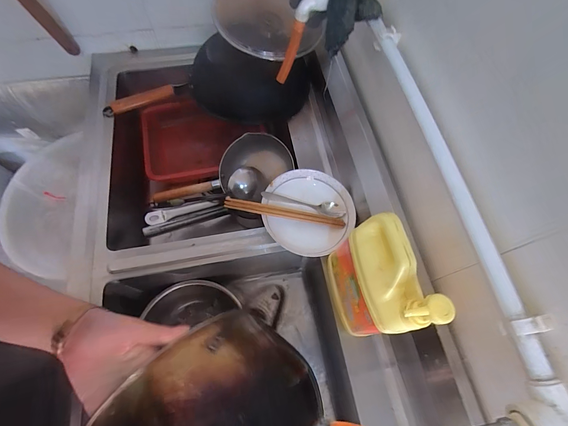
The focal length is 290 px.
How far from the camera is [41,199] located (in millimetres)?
888

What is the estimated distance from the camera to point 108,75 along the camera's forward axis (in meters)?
0.780

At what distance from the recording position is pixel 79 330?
292 mm

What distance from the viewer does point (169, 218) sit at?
27.32 inches

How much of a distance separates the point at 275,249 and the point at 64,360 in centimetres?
35.7

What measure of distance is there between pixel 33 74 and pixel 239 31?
0.571 meters

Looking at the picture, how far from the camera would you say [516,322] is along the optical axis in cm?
27.2

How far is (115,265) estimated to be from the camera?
54.8 centimetres

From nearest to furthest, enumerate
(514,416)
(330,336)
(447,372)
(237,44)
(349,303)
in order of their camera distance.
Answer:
(514,416)
(349,303)
(447,372)
(237,44)
(330,336)

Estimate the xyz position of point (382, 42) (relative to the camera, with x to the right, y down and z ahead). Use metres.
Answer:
(0.148, -0.258, 0.436)

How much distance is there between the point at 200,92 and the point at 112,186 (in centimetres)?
39.2

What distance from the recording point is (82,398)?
10.83 inches

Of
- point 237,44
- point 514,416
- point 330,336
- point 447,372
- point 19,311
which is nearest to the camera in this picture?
point 514,416

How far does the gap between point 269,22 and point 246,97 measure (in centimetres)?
19.3

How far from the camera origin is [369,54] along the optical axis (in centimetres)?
46.8

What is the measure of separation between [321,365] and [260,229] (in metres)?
0.357

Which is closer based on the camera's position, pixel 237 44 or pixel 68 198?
pixel 237 44

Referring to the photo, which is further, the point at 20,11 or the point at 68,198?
the point at 68,198

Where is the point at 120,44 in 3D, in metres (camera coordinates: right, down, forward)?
(-0.437, -0.451, 0.771)

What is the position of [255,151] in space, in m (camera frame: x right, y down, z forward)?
(-0.072, -0.153, 0.725)

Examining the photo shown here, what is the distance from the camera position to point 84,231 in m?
0.894

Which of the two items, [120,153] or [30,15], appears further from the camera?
[120,153]

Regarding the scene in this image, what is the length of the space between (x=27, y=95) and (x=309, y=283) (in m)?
0.944
